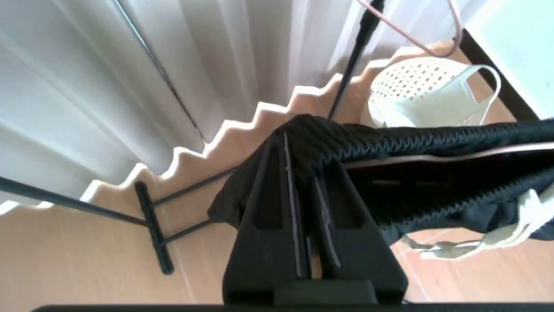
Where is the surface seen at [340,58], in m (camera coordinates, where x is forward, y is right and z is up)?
(1.277, 0.283, 0.429)

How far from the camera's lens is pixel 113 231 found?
4.092 ft

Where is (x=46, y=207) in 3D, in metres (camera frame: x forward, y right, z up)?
(1.278, -1.029, -0.232)

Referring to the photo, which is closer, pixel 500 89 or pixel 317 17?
pixel 317 17

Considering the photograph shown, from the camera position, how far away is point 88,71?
30.11 inches

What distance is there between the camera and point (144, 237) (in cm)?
123.7

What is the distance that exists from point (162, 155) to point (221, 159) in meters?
0.259

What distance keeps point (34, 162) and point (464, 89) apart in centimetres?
162.5

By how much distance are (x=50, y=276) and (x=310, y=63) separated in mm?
1414

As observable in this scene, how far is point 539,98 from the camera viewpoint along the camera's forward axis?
1.326 metres

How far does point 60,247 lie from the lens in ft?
4.030

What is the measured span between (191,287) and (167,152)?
58.5cm

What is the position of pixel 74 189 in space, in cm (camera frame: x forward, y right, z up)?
(124.4, -88.0, -14.5)

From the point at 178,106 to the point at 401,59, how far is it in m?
1.168

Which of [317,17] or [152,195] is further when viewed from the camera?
[152,195]

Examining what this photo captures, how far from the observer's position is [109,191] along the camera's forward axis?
1.297 metres

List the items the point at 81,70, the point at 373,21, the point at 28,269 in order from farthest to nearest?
the point at 28,269
the point at 81,70
the point at 373,21

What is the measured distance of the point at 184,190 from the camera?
1291mm

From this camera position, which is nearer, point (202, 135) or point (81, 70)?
point (81, 70)

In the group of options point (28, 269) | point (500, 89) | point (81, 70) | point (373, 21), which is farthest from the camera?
point (500, 89)

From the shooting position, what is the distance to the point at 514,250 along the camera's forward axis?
1212 millimetres

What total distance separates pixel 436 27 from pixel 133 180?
1.610 meters

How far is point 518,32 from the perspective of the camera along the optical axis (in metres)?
1.310
